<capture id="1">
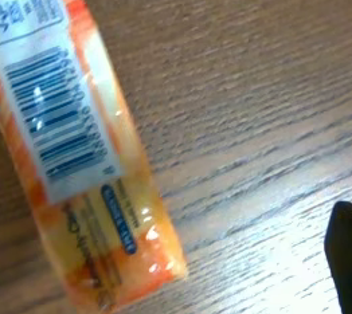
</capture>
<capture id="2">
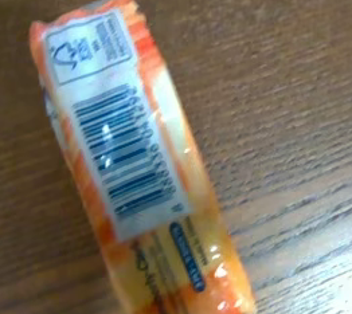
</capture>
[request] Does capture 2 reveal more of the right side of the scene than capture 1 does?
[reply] No.
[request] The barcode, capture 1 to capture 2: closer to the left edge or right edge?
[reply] Right edge.
